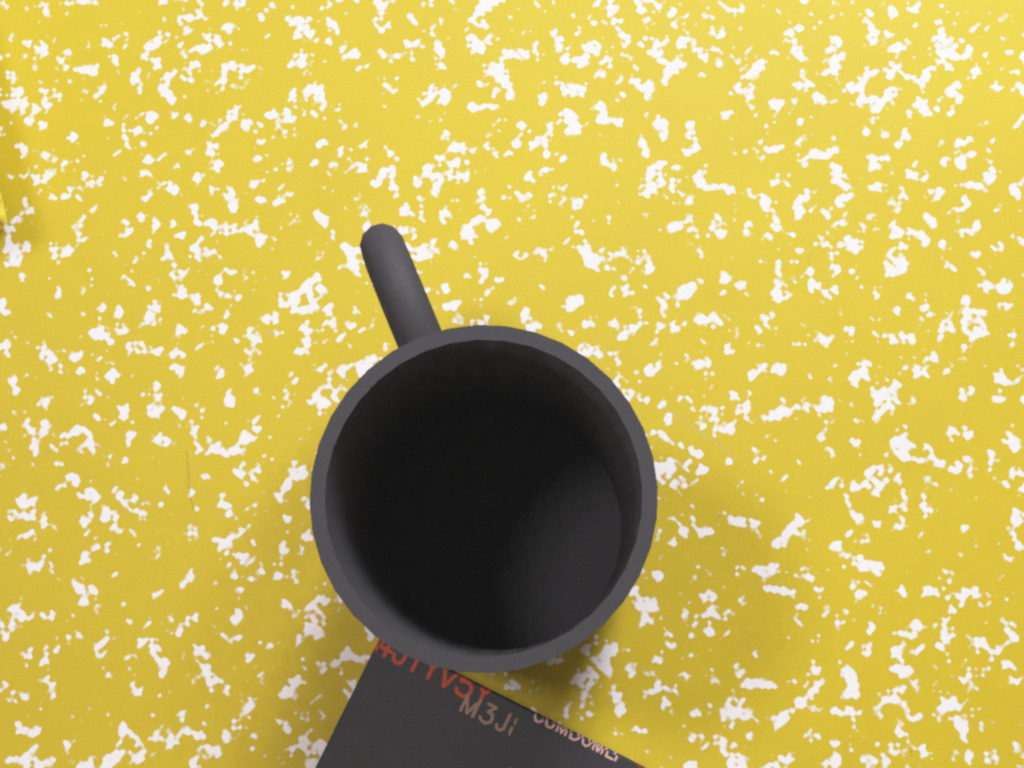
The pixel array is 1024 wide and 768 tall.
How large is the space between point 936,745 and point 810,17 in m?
0.196

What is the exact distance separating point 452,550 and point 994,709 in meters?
0.142

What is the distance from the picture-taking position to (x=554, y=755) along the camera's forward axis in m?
0.338

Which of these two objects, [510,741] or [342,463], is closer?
[342,463]

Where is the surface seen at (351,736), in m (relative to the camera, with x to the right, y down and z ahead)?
(-0.040, 0.087, 0.341)

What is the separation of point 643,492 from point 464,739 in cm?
10.5

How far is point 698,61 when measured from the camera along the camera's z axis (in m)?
0.380

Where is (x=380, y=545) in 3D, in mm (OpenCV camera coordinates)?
(-33, 41, 350)

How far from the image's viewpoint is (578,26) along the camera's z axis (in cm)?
38.3

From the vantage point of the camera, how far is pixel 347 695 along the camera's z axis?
353mm

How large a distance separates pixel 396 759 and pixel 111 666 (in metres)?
0.079

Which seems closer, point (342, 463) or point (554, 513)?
point (342, 463)

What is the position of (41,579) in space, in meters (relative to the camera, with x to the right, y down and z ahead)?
(-0.123, 0.051, 0.361)

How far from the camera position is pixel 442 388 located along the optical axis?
12.41 inches

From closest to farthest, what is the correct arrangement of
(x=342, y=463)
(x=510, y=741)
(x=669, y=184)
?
(x=342, y=463) → (x=510, y=741) → (x=669, y=184)

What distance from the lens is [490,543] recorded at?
35.4 centimetres

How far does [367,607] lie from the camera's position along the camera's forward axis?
265mm

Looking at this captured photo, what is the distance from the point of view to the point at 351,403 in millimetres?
272

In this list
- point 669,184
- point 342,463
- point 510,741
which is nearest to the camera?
point 342,463

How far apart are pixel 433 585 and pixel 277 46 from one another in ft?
0.509

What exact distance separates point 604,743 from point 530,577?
45 mm

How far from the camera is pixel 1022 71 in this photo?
37.6cm

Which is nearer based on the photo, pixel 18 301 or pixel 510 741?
pixel 510 741
